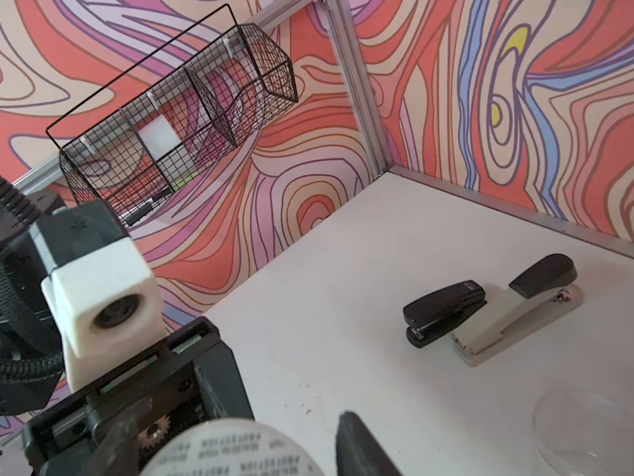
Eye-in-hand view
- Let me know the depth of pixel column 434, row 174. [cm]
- 78.1 centimeters.
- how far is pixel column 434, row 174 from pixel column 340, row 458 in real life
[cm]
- 73.8 centimeters.
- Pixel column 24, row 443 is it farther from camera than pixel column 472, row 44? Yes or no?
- No.
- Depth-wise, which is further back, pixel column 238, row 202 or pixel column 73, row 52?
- Pixel column 238, row 202.
